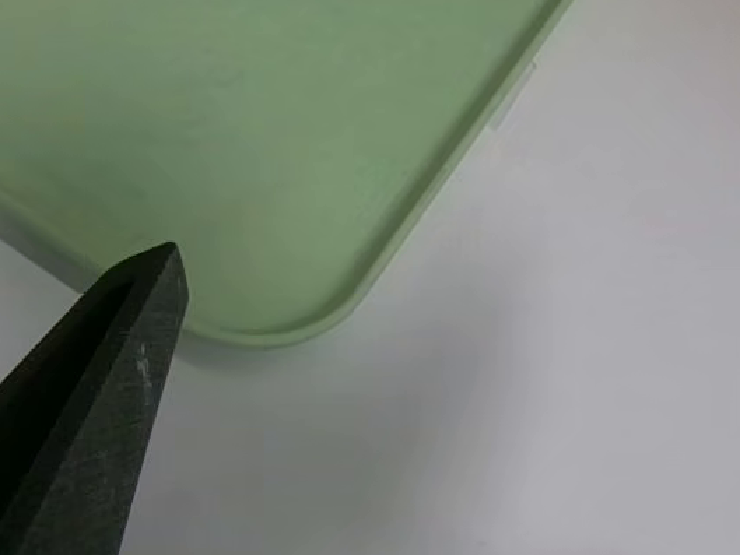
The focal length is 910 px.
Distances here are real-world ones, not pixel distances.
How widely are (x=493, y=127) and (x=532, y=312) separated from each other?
5.9 centimetres

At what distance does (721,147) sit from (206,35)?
0.549 ft

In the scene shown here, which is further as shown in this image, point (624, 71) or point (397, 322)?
point (624, 71)

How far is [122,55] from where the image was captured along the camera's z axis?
0.25 m

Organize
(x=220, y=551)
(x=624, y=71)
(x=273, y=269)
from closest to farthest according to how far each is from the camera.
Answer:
(x=220, y=551) < (x=273, y=269) < (x=624, y=71)

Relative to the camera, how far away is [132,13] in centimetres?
25.6

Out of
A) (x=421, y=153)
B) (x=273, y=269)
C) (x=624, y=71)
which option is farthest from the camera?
(x=624, y=71)

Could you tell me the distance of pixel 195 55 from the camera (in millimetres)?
256

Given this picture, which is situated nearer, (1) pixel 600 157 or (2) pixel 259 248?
(2) pixel 259 248

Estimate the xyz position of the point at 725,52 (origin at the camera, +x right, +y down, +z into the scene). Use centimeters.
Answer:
(12.5, -7.9, 31.0)

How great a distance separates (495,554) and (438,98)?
0.433ft

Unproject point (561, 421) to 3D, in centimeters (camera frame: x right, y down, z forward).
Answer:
(5.3, 4.0, 24.7)

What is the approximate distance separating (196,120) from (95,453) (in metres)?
0.17

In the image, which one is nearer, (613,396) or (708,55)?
(613,396)

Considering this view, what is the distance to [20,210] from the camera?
0.23 m

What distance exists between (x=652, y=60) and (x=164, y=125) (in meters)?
0.16

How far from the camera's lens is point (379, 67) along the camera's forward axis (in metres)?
0.27

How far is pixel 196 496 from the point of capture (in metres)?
0.22

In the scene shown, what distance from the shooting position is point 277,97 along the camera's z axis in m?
0.26

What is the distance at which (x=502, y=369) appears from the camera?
248mm

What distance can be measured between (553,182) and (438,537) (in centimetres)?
11.2

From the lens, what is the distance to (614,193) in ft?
0.91

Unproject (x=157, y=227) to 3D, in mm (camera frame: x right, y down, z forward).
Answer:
(-53, -12, 236)
